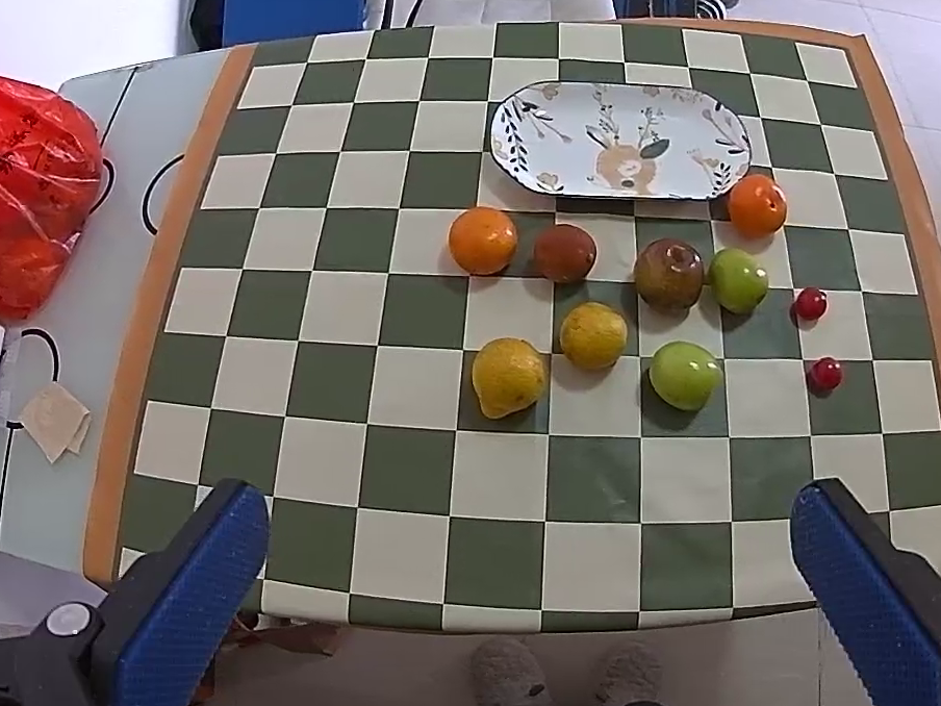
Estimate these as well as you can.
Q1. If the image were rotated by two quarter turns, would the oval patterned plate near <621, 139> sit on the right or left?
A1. left

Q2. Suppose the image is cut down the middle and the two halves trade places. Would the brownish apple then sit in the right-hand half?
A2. no

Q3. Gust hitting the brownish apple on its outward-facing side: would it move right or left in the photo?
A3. left

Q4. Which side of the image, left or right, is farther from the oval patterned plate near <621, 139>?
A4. left

